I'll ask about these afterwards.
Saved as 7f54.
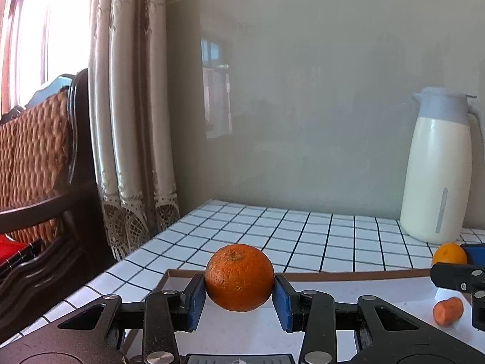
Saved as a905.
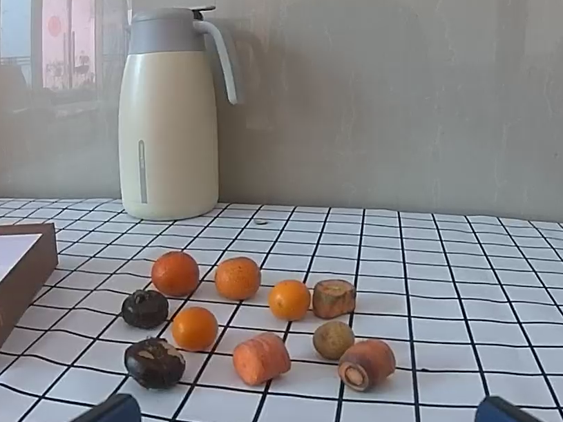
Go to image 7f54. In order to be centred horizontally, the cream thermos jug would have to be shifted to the left.
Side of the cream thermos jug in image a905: left.
